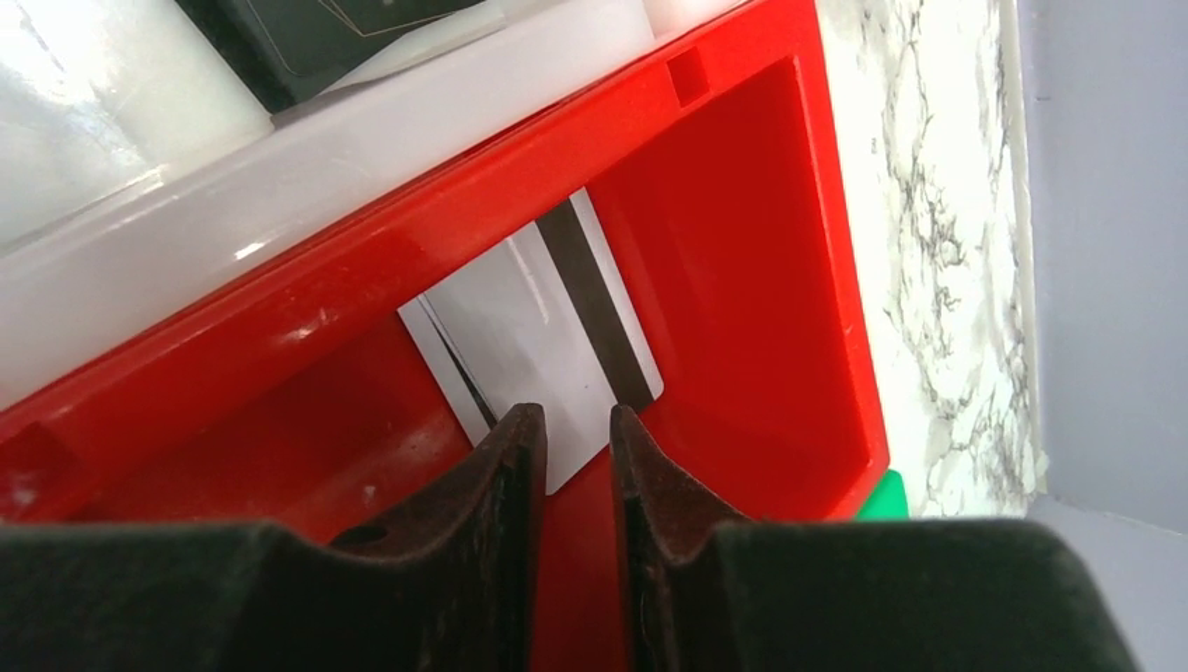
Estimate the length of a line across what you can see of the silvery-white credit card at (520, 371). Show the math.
Physical size ~ 6.1 cm
Edge pixels: (456, 413), (629, 301)
Apparent size = sqrt((629 - 456)**2 + (413 - 301)**2) = 206 px
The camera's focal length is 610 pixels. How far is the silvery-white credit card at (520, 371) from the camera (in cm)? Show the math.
Depth = focal length * physical size / apparent size = 610 * 6.1 / 206 = 18.1 cm
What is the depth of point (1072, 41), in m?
0.34
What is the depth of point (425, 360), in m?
0.15
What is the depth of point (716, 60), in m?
0.09
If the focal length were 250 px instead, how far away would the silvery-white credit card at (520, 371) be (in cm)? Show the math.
Depth = focal length * physical size / apparent size = 250 * 6.1 / 206 = 7.4 cm
